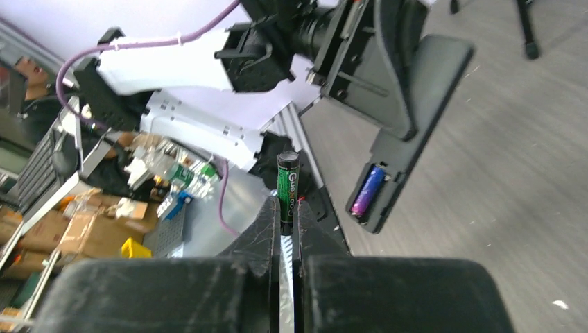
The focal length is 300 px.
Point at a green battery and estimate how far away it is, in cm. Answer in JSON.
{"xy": [288, 159], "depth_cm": 13.1}
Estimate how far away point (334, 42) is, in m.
0.251
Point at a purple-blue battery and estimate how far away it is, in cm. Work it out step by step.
Pixel: (376, 176)
Edges: (356, 216), (381, 167)
Size in pixels = √((381 - 356)² + (216 - 167)²) = 55 px
Actual size ≈ 4.6 cm
Depth = focal length · actual size / size in pixels = 300 · 4.6 / 55 = 25.1 cm
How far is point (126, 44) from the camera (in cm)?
38.9
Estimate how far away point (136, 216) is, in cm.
280.1
